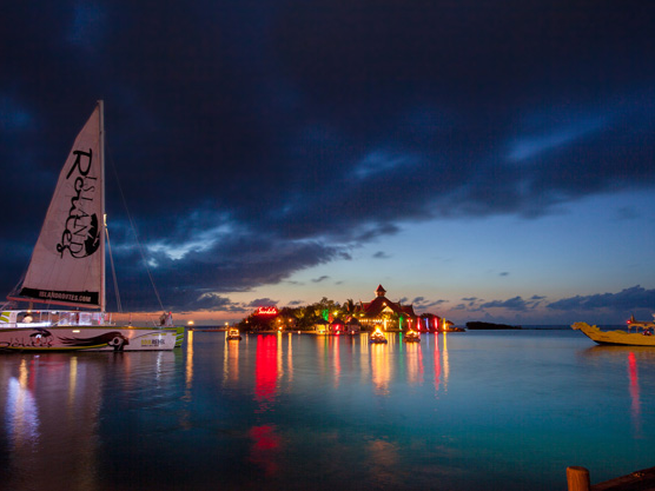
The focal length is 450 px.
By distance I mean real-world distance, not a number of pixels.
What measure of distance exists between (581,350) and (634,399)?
58040 mm

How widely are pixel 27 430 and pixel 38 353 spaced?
119ft

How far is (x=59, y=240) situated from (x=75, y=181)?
222 inches

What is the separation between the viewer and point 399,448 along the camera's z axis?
13785 mm

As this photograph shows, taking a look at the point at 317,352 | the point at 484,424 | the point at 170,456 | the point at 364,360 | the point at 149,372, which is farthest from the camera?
the point at 317,352

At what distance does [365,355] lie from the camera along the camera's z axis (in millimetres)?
58050

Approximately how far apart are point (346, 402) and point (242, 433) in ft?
26.3

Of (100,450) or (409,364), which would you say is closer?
(100,450)

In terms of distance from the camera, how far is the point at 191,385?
27.4 metres

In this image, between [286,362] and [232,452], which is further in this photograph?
[286,362]

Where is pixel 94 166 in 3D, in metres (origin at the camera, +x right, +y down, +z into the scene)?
(-21.75, -7.36, 42.11)

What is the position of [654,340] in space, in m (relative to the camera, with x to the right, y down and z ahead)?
(52.69, 15.41, 71.89)

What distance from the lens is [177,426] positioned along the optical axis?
642 inches

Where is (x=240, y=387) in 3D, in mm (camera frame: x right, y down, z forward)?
(-5176, 8536, 26866)

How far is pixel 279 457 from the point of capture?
494 inches

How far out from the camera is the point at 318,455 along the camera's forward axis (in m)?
12.9

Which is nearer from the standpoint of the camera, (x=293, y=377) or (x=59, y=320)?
(x=293, y=377)

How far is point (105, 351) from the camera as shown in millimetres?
48153

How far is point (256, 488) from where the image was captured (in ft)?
33.4

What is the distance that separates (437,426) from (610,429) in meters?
6.97

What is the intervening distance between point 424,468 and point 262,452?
460 centimetres

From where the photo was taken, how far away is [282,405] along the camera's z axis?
20967 mm

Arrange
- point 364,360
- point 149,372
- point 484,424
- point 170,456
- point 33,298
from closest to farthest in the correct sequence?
point 170,456 < point 484,424 < point 149,372 < point 33,298 < point 364,360
